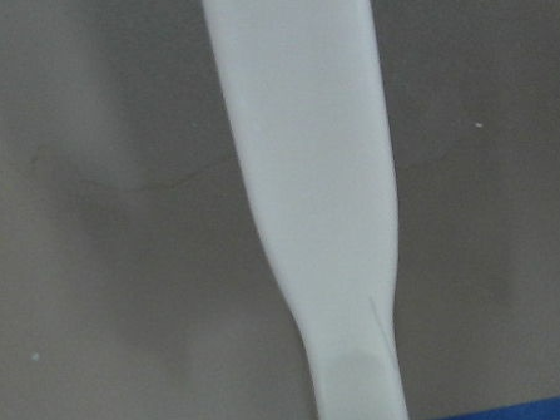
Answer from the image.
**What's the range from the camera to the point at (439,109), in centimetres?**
19.1

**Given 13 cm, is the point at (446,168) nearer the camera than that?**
no

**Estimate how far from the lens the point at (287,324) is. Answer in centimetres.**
20.5

